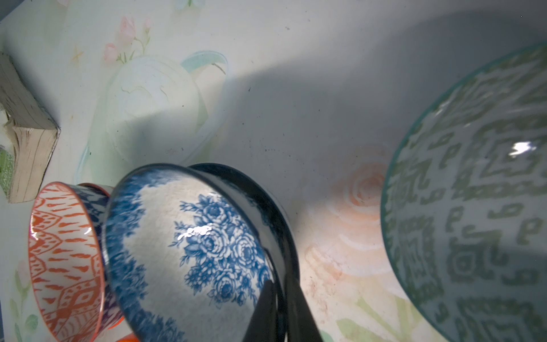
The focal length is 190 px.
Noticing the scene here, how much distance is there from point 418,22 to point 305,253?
172 mm

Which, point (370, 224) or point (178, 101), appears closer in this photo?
point (370, 224)

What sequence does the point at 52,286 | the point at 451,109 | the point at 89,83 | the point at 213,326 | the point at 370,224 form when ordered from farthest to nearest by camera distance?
the point at 89,83 > the point at 52,286 > the point at 370,224 > the point at 213,326 > the point at 451,109

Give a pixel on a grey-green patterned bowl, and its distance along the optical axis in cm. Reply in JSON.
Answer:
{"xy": [473, 207], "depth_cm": 11.3}

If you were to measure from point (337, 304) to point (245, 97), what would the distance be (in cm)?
17.7

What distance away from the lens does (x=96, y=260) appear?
0.620ft

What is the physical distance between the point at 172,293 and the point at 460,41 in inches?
9.33

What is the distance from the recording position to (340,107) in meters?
0.145

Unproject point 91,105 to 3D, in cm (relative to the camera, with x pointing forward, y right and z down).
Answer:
(25.4, -24.5, -8.8)

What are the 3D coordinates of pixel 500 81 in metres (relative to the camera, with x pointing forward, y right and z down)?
(0.077, 0.090, -0.036)

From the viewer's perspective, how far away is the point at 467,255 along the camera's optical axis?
0.365 ft

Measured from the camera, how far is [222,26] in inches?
7.04

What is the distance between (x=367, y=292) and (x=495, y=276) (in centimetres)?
7.1

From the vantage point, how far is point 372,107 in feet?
0.450

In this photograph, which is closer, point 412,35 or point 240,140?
point 412,35

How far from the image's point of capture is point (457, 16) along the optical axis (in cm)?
11.9

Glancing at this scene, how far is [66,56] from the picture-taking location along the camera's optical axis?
0.881 ft

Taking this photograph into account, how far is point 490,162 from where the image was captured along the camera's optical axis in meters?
0.108
